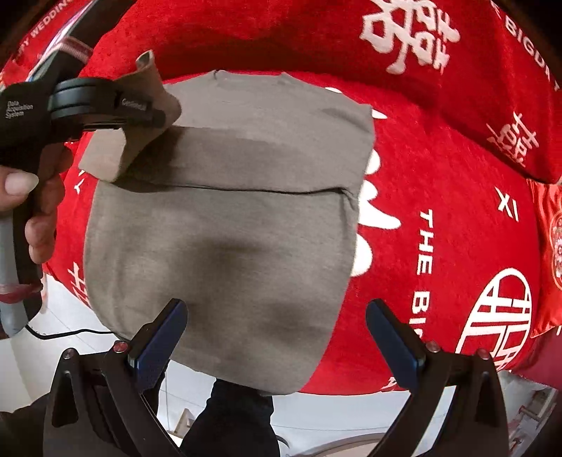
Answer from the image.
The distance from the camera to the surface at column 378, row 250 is 23.6 cm.
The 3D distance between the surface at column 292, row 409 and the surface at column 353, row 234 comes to 82.0 cm.
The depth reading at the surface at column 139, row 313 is 23.7 cm.
